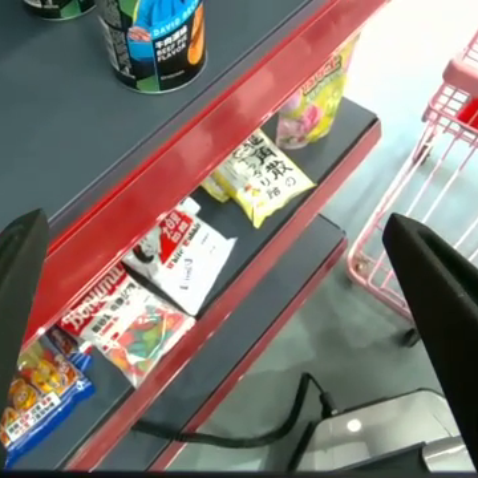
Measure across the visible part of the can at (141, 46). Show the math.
Physical span ≈ 6.1 cm
Edges: (106, 46), (205, 46)
Apparent span = 205 - 106 = 99 px
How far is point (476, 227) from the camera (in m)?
1.214
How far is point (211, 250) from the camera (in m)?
0.678
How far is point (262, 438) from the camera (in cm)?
102.8
